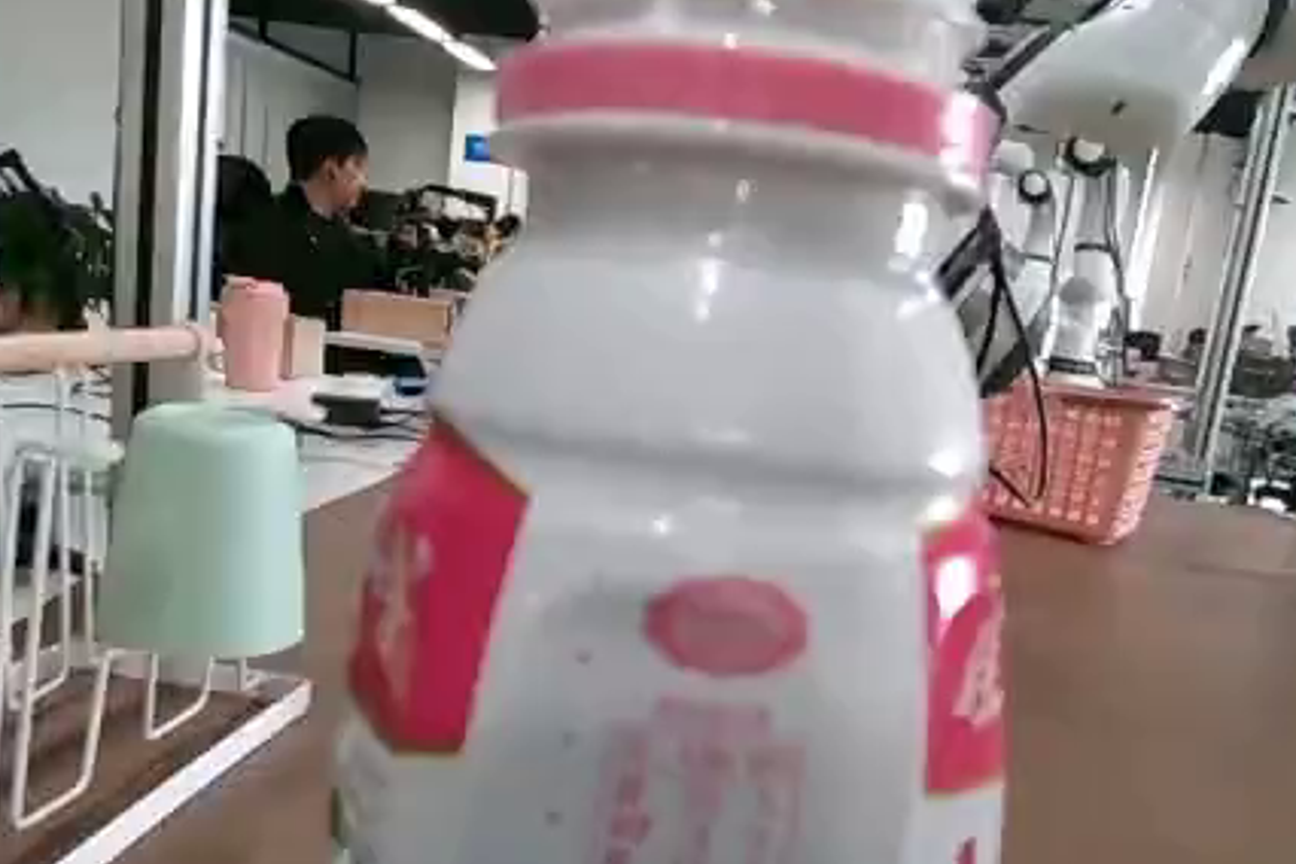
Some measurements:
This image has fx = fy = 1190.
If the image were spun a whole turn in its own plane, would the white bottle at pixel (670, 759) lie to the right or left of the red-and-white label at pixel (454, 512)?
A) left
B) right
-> B
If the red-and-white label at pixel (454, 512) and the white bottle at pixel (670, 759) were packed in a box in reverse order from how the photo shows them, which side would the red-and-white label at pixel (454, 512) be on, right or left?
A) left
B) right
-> B
